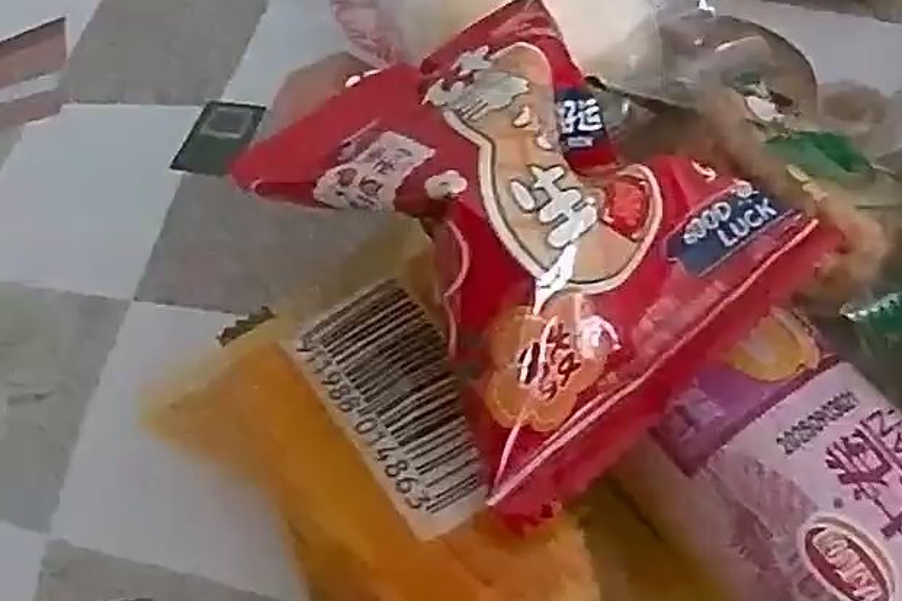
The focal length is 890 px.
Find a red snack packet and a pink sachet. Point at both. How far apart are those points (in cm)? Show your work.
Red snack packet: pixel (594, 280), depth ≈ 13.3 cm
Pink sachet: pixel (844, 536), depth ≈ 13.6 cm
Difference across the image ≈ 5.7 cm
Depth difference = 13.6 - 13.3 = 0.3 cm
Distance = sqrt(difference across the image^2 + depth difference^2) = sqrt(5.7^2 + 0.3^2) = 5.7 cm
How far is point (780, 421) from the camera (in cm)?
14.5
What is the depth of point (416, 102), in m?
0.14
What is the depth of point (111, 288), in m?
0.20
